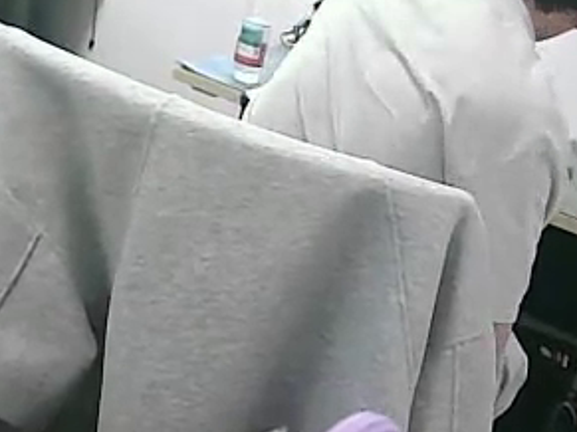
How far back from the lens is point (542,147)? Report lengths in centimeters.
99.6 centimeters, roughly.
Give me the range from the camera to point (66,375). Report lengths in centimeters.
Estimated at 88.2 centimeters.
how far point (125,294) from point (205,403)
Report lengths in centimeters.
Around 12.3 centimeters.
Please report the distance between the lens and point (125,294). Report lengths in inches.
32.7 inches or so.
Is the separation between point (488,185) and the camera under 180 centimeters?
Yes
